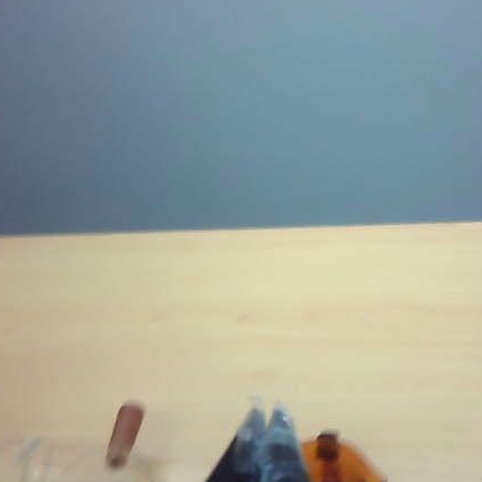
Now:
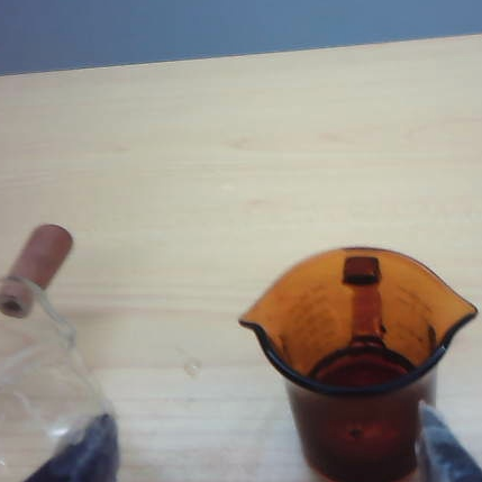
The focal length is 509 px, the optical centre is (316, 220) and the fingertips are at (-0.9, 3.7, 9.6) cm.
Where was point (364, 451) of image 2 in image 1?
out of view
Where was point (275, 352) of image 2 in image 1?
out of view
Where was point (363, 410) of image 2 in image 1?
out of view
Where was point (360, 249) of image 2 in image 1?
[327, 440]
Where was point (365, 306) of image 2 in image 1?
[329, 476]
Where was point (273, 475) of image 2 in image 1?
out of view
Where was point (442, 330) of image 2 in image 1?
out of view
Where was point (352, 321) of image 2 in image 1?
out of view
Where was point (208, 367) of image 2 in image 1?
out of view
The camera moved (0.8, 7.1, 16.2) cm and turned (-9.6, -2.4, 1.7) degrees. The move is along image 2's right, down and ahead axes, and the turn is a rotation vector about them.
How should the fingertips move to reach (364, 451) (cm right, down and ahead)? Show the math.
Same point in image 1: out of view, so can't triangulate
Depth ≈ 15.8 cm
Right of the camera = (x - centre x) · depth / focal length = (364 - 316) · 15.8 / 509 = 1.5 cm
Down from the camera = (y - centre y) · depth / focal length = (451 - 220) · 15.8 / 509 = 7.2 cm
From the fingertips = (right, down, depth) - fingertips = (1.5, 7.2, 15.8) - (-0.9, 3.7, 9.6) = (2.4, 3.5, 6.2) cm
Between the fingers? no
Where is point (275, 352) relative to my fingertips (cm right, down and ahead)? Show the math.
Same point in image 1: out of view, so can't triangulate
Depth ≈ 14.4 cm
Right of the camera = (x - centre x) · depth / focal length = (275 - 316) · 14.4 / 509 = -1.2 cm
Down from the camera = (y - centre y) · depth / focal length = (352 - 220) · 14.4 / 509 = 3.7 cm
From the fingertips = (right, down, depth) - fingertips = (-1.2, 3.7, 14.4) - (-0.9, 3.7, 9.6) = (-0.3, 0.0, 4.8) cm
Between the fingers? no
